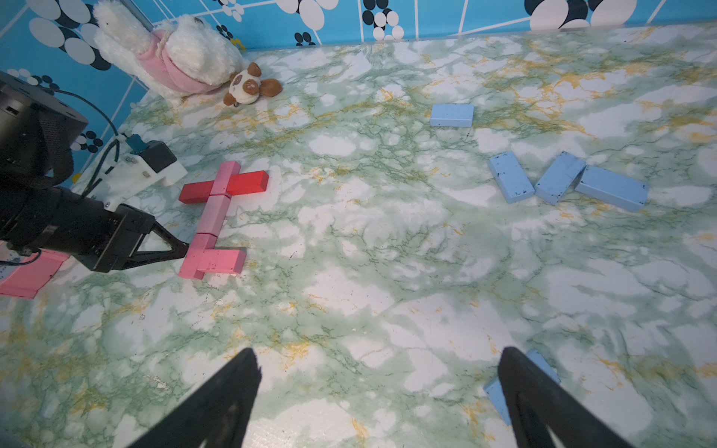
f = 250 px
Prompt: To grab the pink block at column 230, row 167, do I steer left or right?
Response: Left, I think.

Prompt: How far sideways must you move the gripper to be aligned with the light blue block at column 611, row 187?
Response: My estimate is 264 millimeters right.

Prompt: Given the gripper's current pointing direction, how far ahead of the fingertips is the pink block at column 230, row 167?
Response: Estimated 345 millimeters.

